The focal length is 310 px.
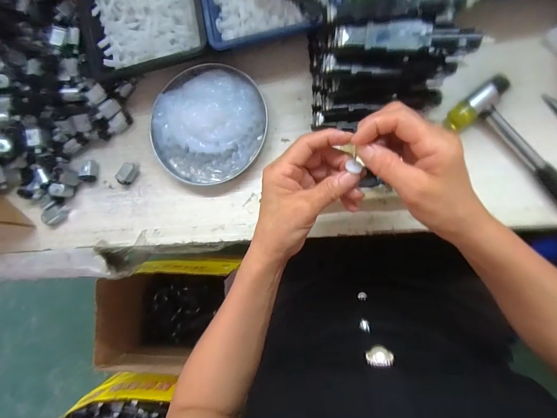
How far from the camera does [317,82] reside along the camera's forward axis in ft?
1.17

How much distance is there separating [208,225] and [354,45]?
25.1cm

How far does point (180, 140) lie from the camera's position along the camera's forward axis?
38.3cm

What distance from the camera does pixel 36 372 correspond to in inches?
47.30

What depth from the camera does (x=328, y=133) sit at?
0.824ft

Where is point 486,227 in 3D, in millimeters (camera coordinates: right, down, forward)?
(152, 14, 229)

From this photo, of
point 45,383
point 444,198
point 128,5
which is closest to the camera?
point 444,198

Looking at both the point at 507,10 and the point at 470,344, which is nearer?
the point at 507,10

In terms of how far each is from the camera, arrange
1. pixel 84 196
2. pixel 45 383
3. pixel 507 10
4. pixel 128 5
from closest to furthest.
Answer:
1. pixel 507 10
2. pixel 128 5
3. pixel 84 196
4. pixel 45 383

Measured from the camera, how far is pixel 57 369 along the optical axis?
121.4cm

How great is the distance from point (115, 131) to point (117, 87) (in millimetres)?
55

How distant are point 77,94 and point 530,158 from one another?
52.6 cm

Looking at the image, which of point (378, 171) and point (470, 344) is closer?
point (378, 171)

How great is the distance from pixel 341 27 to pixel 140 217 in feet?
1.03

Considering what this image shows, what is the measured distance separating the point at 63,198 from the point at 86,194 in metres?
0.03

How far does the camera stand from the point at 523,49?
33.4 cm

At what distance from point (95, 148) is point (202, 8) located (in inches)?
8.72

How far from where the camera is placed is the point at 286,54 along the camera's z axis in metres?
0.37

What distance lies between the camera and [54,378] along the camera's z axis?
120.7 cm

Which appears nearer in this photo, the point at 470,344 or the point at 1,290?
the point at 470,344

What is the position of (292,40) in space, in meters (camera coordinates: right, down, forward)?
(0.016, -0.197, 0.368)

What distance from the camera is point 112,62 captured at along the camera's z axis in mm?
370

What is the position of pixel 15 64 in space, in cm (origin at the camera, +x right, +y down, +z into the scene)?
(-31.4, -17.2, 37.3)
